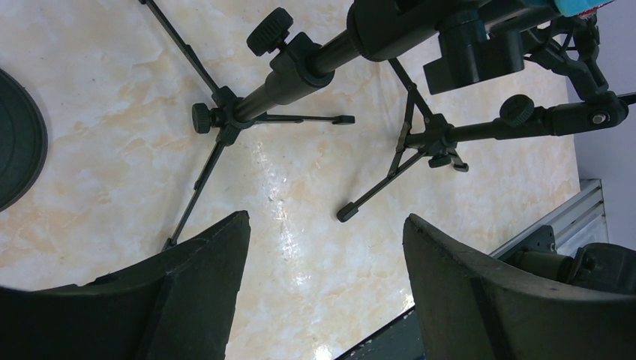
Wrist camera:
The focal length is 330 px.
Pixel column 142, row 88 is how far from the camera?
A. 23.9 cm
B. 33.9 cm
Answer:
A.
Please give distance of pixel column 202, row 139 from pixel column 301, row 309.
A. 37.0 cm
B. 18.0 cm
Answer:
B.
Range to pixel column 227, row 214?
A. 7.8 cm
B. 14.6 cm
C. 50.6 cm
D. 27.1 cm
Answer:
D.
How far does the camera sit from pixel column 397, row 227?
A. 62.7 cm
B. 107.0 cm
C. 182.6 cm
D. 36.7 cm
Answer:
D.
Can you tell how far pixel column 118, row 33 is from the camera?
A. 101.0 cm
B. 211.0 cm
C. 48.3 cm
D. 23.1 cm
Answer:
D.
What is the distance between the camera and pixel column 253, row 163?
A. 17.1 cm
B. 28.3 cm
C. 6.2 cm
D. 10.3 cm
Answer:
B.
